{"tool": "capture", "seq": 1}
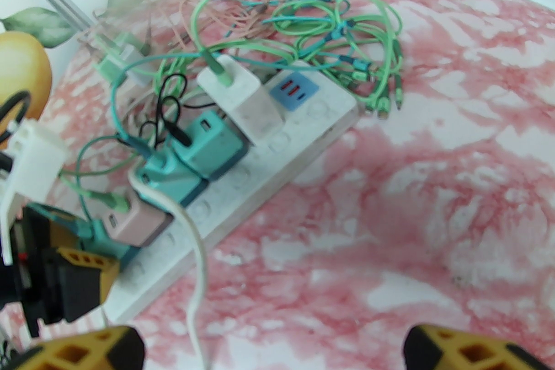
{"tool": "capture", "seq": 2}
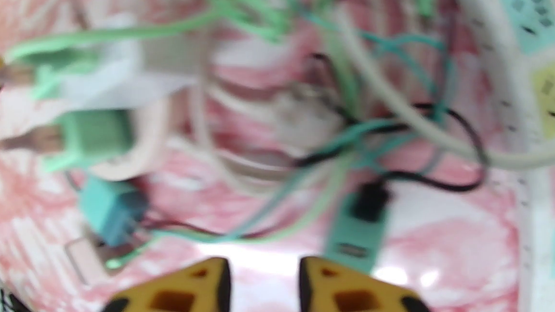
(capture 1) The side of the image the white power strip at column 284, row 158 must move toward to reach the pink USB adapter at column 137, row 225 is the left.
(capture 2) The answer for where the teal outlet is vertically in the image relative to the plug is up.
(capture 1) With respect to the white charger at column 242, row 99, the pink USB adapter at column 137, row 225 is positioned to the left in the frame.
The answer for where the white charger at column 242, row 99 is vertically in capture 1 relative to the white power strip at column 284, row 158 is up.
